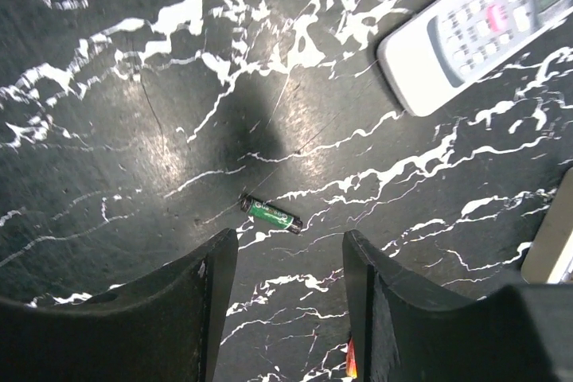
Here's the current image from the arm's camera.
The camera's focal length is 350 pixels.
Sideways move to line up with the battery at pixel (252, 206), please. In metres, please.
Left 0.03 m.
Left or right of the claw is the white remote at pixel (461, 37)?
Right.
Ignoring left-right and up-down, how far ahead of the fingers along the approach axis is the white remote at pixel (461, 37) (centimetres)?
12 cm.
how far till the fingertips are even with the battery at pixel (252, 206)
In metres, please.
0.06 m.
